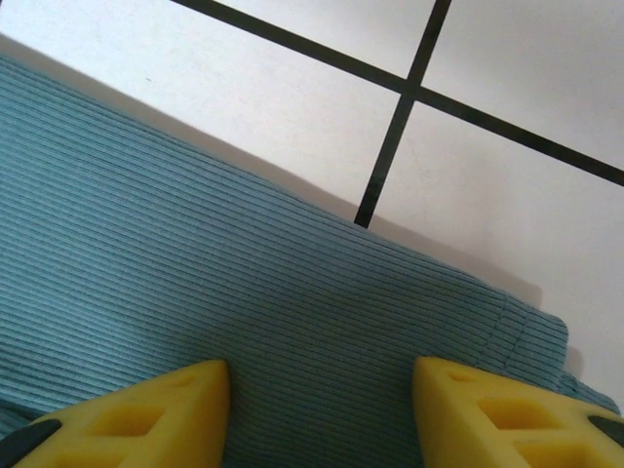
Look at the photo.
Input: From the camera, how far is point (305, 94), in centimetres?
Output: Around 9.5 centimetres
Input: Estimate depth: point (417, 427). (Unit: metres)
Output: Around 0.093 metres
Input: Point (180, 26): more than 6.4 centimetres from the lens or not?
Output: Yes
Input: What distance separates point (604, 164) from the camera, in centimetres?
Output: Around 10.2 centimetres
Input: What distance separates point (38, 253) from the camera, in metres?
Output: Around 0.089 metres
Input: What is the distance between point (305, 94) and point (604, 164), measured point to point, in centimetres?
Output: Around 8.1 centimetres
